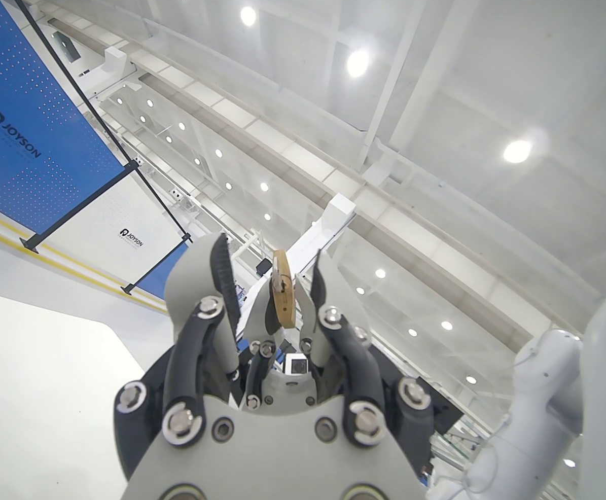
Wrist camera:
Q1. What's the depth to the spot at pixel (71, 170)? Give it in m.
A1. 1.71

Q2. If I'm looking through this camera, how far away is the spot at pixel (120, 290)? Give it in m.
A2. 2.81

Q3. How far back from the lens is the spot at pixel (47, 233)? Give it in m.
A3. 1.80

